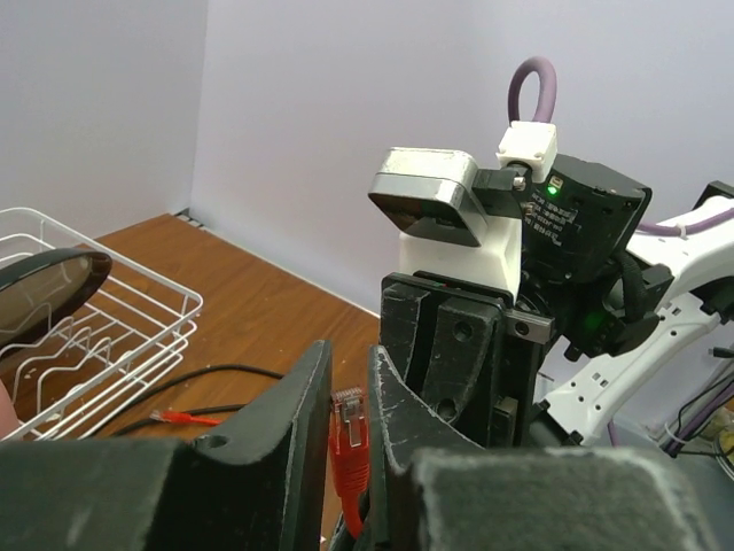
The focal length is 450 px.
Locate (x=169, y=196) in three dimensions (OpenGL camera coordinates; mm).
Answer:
(-420, 168, -910)

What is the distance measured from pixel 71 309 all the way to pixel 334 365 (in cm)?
36.0

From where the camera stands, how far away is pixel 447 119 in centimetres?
71.4

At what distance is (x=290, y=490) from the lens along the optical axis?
65 millimetres

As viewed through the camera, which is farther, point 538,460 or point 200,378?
point 200,378

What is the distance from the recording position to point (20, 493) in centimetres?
3.0

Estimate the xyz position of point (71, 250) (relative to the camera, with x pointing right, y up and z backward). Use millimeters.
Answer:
(-312, 29, -456)

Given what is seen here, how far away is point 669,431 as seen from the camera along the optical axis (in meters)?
0.74

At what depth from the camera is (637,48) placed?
0.59m

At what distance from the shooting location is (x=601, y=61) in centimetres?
60.7

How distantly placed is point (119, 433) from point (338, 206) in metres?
0.52

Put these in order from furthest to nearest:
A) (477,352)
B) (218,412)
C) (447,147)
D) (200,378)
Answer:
(447,147), (200,378), (218,412), (477,352)

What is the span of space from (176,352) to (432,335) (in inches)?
19.18

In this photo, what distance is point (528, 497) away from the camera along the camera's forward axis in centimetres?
3.0

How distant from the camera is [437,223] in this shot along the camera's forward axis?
0.600ft

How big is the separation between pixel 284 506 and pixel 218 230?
3.242 ft

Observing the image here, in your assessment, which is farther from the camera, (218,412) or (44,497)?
(218,412)
